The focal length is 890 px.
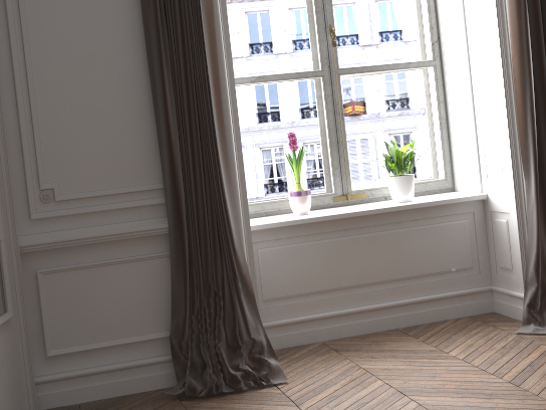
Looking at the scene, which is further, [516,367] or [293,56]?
[293,56]

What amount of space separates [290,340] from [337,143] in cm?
120

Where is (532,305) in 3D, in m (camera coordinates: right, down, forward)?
(1.36, 0.52, 4.68)

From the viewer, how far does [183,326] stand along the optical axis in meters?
4.23

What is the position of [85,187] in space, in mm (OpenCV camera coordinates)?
(-890, -85, 4218)

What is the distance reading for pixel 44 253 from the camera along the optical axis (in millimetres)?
4186

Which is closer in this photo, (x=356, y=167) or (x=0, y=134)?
(x=0, y=134)

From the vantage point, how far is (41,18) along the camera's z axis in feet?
13.5

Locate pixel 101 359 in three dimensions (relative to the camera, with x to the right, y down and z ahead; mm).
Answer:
(-817, 733, 4279)

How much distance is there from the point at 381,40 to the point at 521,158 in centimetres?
365

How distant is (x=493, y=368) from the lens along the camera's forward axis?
13.4 feet

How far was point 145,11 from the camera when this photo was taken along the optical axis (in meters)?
4.18

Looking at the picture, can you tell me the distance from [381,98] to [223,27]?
4.10 meters

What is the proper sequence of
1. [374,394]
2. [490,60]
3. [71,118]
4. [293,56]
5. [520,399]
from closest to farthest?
[520,399] → [374,394] → [71,118] → [490,60] → [293,56]

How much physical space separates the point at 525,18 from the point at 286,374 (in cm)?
221

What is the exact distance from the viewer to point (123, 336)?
429 centimetres

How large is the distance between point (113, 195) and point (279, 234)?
1014 mm

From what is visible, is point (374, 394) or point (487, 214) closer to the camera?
point (374, 394)

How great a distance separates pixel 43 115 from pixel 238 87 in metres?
3.99

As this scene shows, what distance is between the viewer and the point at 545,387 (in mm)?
3731

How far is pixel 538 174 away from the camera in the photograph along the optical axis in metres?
4.72

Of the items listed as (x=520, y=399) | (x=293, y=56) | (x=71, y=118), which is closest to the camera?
(x=520, y=399)

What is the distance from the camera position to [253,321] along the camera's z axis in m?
4.32
